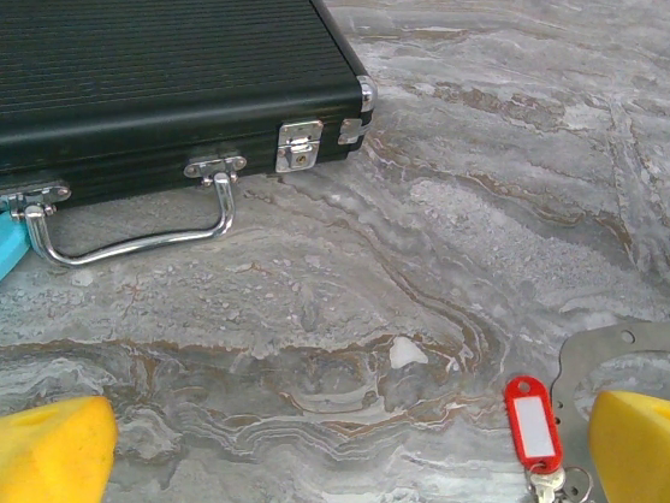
Input: Quick check: how far is the spot at (75, 34) from the metal handle at (135, 244), in m?
Output: About 0.123 metres
Input: Give me the range from the camera to the metal handle at (135, 244). Measure in m.
Output: About 0.259 metres
Input: Which has the larger distance to the camera, the spot at (307, 211) or the spot at (407, 114)?
Output: The spot at (407, 114)
Input: Is the red tag at (533, 421) farther from the camera than the spot at (575, 16)?
Output: Nope
Input: In this picture, how far from the camera is the spot at (118, 267), in m?
Output: About 0.261 metres
Input: What distance is the spot at (604, 462) from the camera at, in m?
Output: About 0.089 metres
Input: The spot at (604, 462) is how far from the red tag at (533, 421), in m?
Output: About 0.181 metres
Input: the depth at the spot at (16, 188), in m?
Output: About 0.237 metres
